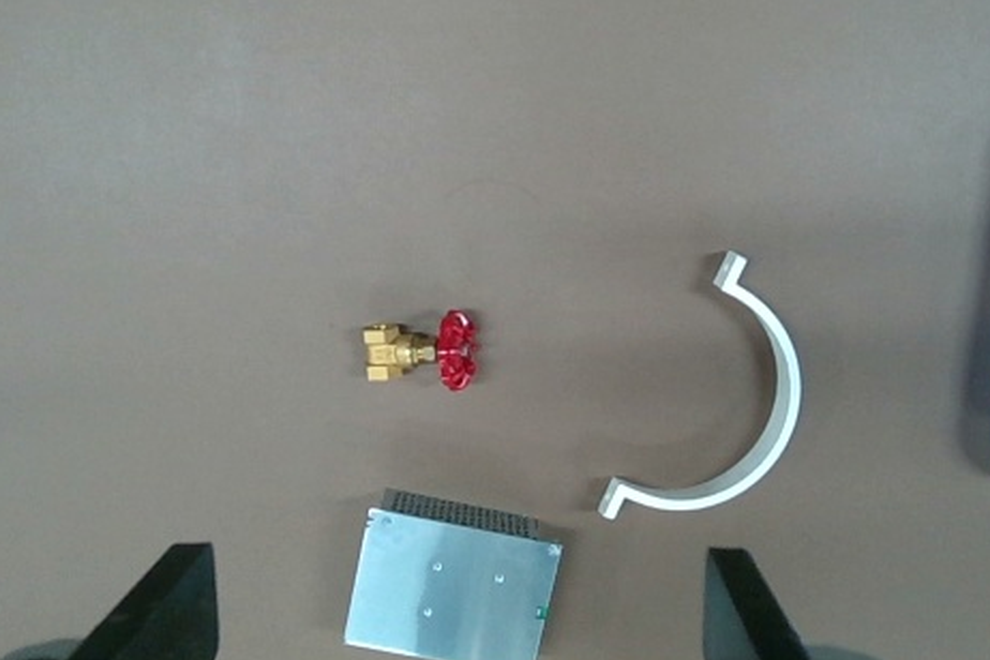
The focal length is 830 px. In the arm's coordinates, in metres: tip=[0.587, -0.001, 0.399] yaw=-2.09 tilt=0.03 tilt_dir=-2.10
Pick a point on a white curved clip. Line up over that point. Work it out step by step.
White curved clip: at (770, 446)
Where the gripper would land: (480, 318)
Offset right in the picture ≈ 0.195 m
Offset up in the picture ≈ -0.089 m
Picture right, in the arm's axes = (cos(yaw), sin(yaw)) = (cos(-2.09), sin(-2.09)) = (-0.496, -0.868)
Picture up, in the arm's axes = (-sin(yaw), cos(yaw)) = (0.868, -0.496)
Move = offset right * picture right + offset up * picture up = 0.195 * (-0.496, -0.868) + (-0.089) * (0.868, -0.496) = (-0.174, -0.125) m
New position = tip + move = (0.587, -0.001) + (-0.174, -0.125) = (0.413, -0.126) m
Distance to move = sqrt((-0.174)^2 + (-0.125)^2) = 0.214 m
Lined up before moving (within 0.02 m)? 0.214 >= 0.02, so no
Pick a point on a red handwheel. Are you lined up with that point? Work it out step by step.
Red handwheel: at (455, 346)
Where the gripper would land: (480, 318)
Offset right in the picture ≈ -0.016 m
Offset up in the picture ≈ -0.012 m
Picture right, in the arm's axes = (cos(yaw), sin(yaw)) = (cos(-2.09), sin(-2.09)) = (-0.496, -0.868)
Picture up, in the arm's axes = (-sin(yaw), cos(yaw)) = (0.868, -0.496)
Move = offset right * picture right + offset up * picture up = -0.016 * (-0.496, -0.868) + (-0.012) * (0.868, -0.496) = (-0.002, 0.020) m
New position = tip + move = (0.587, -0.001) + (-0.002, 0.020) = (0.585, 0.019) m
Distance to move = sqrt((-0.002)^2 + 0.020^2) = 0.02010 m
Lined up (within 0.02 m)? 0.02010 >= 0.02, so no
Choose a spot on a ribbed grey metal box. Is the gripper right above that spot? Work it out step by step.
Ribbed grey metal box: at (455, 575)
Where the gripper would land: (480, 318)
Offset right in the picture ≈ -0.020 m
Offset up in the picture ≈ -0.167 m
Picture right, in the arm's axes = (cos(yaw), sin(yaw)) = (cos(-2.09), sin(-2.09)) = (-0.496, -0.868)
Picture up, in the arm's axes = (-sin(yaw), cos(yaw)) = (0.868, -0.496)
Move = offset right * picture right + offset up * picture up = -0.020 * (-0.496, -0.868) + (-0.167) * (0.868, -0.496) = (-0.135, 0.100) m
New position = tip + move = (0.587, -0.001) + (-0.135, 0.100) = (0.452, 0.099) m
Distance to move = sqrt((-0.135)^2 + 0.100^2) = 0.168 m
Lined up (within 0.02 m)? 0.168 >= 0.02, so no
